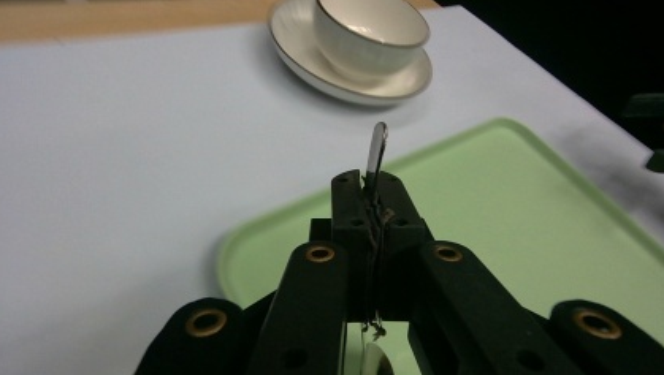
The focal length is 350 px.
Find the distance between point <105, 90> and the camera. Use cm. 27.0 cm.
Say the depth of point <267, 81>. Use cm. 33.5 cm.
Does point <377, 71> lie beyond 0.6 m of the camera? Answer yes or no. No.
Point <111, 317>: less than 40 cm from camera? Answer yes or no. Yes.
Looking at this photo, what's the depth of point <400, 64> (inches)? 12.8 in.
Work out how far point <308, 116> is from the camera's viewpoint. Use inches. 12.7 in.
